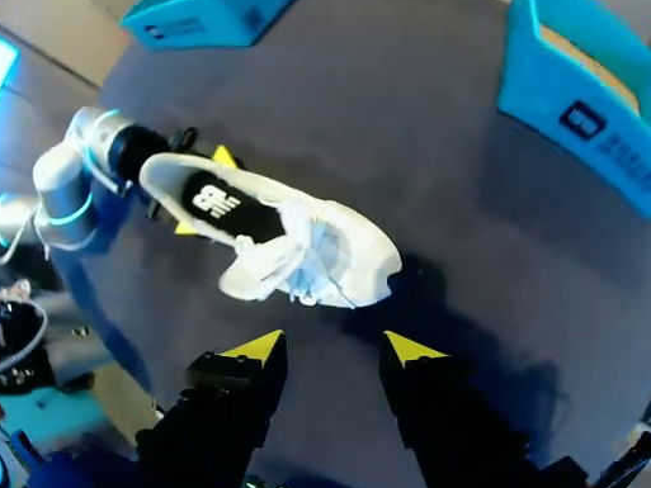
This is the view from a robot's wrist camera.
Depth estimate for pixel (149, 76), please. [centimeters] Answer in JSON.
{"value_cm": 42.2}
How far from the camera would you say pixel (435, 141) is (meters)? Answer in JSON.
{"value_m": 0.287}
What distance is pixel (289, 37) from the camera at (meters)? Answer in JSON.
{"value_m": 0.347}
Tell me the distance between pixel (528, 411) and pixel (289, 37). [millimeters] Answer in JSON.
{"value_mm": 680}
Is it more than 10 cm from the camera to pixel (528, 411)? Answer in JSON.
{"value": true}
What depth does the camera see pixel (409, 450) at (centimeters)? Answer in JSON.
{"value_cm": 26.1}
